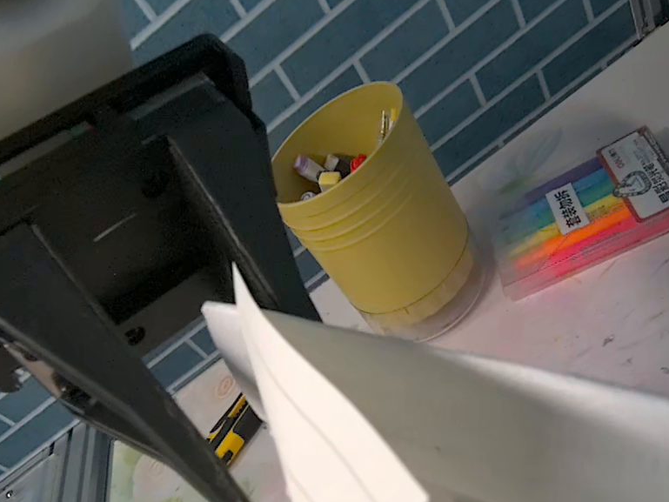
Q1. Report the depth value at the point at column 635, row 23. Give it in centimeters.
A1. Approx. 64.6 cm

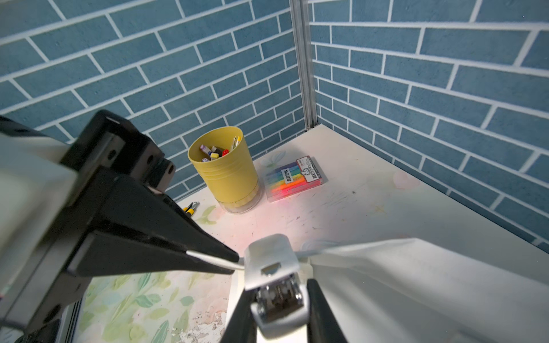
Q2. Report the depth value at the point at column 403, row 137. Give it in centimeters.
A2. Approx. 43.1 cm

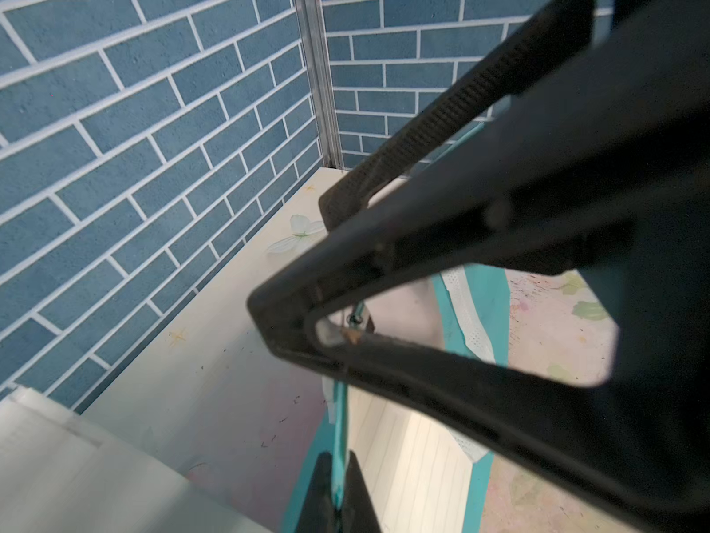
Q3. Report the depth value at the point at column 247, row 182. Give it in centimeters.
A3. Approx. 54.3 cm

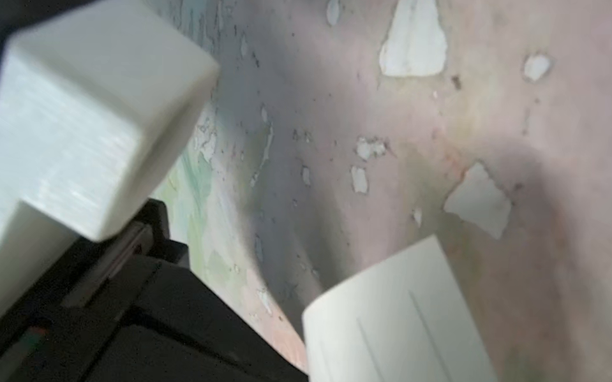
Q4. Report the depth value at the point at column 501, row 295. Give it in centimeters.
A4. Approx. 7.5 cm

